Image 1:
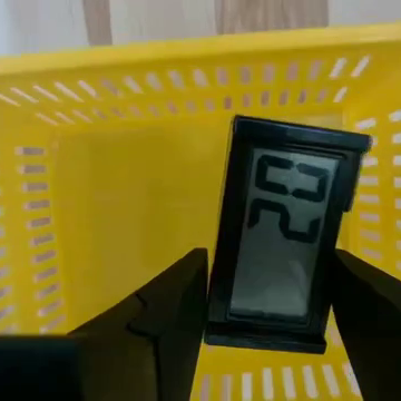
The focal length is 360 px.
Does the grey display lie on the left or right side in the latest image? right
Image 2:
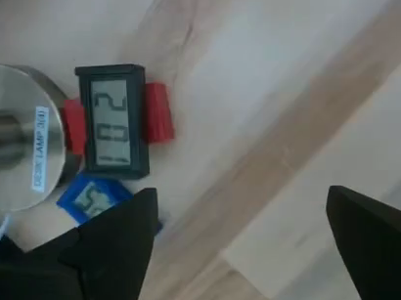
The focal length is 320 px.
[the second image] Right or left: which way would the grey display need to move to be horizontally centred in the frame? right
